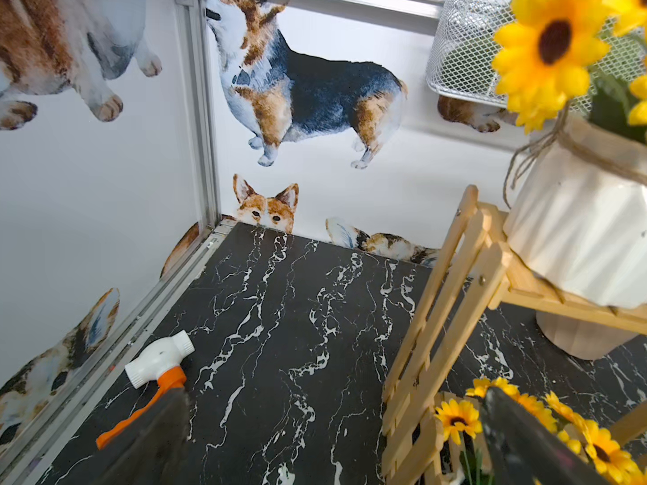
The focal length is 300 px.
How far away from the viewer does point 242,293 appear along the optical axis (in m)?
0.509

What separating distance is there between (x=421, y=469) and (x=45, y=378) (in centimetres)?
44.4

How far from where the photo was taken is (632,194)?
5.33 inches

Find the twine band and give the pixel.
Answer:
(640,177)

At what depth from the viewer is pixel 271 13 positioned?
0.458 meters

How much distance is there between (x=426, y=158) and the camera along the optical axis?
54.0 cm

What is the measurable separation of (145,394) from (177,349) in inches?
2.13

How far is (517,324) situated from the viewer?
52.9 cm

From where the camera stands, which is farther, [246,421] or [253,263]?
[253,263]

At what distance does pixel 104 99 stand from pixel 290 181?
12.25 inches

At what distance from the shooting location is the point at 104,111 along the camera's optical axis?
388mm

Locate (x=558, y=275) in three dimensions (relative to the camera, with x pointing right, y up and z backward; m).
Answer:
(0.138, -0.018, -0.170)

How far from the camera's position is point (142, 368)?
360 mm

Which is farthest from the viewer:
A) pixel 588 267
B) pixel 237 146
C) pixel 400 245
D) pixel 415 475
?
pixel 400 245

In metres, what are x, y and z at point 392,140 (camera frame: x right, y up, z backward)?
(0.126, 0.174, -0.533)

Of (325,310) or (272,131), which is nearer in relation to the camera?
(325,310)

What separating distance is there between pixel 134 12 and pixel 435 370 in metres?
0.533

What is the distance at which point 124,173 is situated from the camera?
17.47 inches
